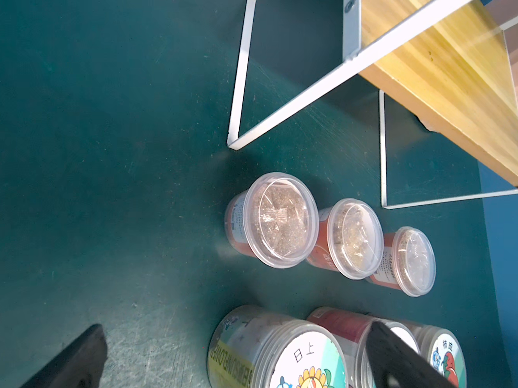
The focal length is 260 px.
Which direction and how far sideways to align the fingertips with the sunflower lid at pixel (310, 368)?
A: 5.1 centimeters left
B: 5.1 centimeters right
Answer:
B
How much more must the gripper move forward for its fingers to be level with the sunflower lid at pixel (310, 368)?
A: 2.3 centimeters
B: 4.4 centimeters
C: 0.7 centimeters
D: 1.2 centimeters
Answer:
B
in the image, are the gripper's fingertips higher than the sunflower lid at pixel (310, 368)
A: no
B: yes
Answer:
B
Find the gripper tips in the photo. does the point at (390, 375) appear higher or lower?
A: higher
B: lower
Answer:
B
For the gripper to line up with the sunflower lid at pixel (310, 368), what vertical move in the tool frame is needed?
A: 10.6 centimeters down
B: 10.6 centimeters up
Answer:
A
